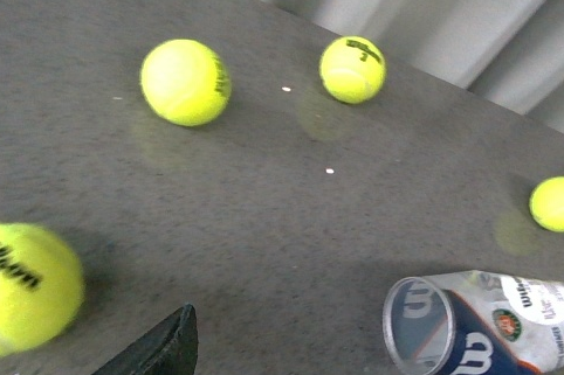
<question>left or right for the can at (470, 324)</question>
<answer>right</answer>
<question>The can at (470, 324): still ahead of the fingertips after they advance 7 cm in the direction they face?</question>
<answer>yes</answer>
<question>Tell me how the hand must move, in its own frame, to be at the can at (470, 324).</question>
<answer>7.8 cm right / 14.2 cm down / 16.1 cm forward</answer>
